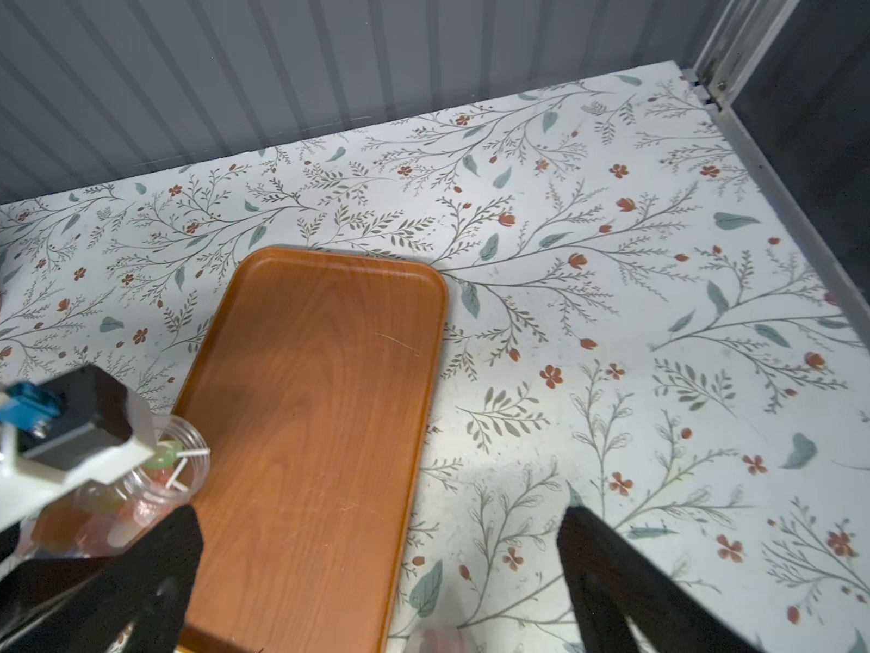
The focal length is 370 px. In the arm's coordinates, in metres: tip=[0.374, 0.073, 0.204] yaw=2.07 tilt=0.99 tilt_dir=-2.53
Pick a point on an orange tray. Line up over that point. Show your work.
Orange tray: pixel (305, 400)
Going straight down, the gripper lands at: (432, 539)
Offset right in the picture ~ -0.103 m
Offset up in the picture ~ 0.097 m
Picture right, in the arm's axes = (cos(yaw), sin(yaw)) = (cos(2.07), sin(2.07)) = (-0.479, 0.878)
Picture up, in the arm's axes = (-sin(yaw), cos(yaw)) = (-0.878, -0.479)
Move = offset right * picture right + offset up * picture up = -0.103 * (-0.479, 0.878) + 0.097 * (-0.878, -0.479) = (-0.036, -0.137) m
Target = tip + move = (0.374, 0.073) + (-0.036, -0.137) = (0.338, -0.064) m
Distance to move = sqrt((-0.036)**2 + (-0.137)**2) = 0.142 m
Lined up before the move (within 0.02 m)? 0.142 >= 0.02, so no
